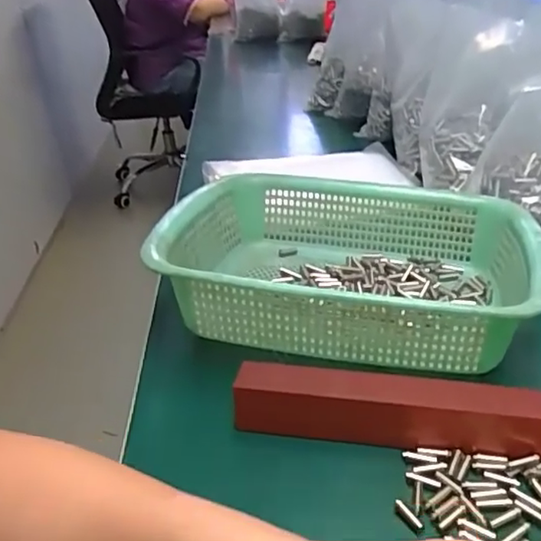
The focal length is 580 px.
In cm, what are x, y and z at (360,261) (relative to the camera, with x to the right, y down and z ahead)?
(8.9, -0.9, 55.9)

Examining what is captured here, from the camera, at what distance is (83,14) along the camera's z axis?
7.124 feet

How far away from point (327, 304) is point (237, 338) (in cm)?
7.8

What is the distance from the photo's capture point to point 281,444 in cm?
38.3

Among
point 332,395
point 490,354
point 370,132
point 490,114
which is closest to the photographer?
point 332,395

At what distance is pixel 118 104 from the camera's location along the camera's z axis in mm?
2520

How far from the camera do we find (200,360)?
1.544 ft

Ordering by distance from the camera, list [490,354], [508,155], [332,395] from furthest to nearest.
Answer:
[508,155], [490,354], [332,395]

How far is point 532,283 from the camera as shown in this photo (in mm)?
390

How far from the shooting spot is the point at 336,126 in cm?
103.2

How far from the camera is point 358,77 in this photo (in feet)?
3.109

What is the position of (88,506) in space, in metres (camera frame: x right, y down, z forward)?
(-0.084, 0.111, 0.288)

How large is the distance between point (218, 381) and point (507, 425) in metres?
0.218

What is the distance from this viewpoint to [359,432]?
38.0cm

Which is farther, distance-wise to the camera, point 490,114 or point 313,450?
point 490,114

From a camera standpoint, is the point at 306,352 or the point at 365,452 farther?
the point at 306,352

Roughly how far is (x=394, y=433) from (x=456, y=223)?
0.246 metres

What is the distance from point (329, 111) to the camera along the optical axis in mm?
1056

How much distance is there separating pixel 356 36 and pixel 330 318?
2.326 ft

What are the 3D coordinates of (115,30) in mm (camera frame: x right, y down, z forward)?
(-573, -907, 2295)

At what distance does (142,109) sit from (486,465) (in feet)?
7.913

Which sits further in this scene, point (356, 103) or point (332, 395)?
point (356, 103)

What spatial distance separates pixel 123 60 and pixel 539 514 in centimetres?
237.5
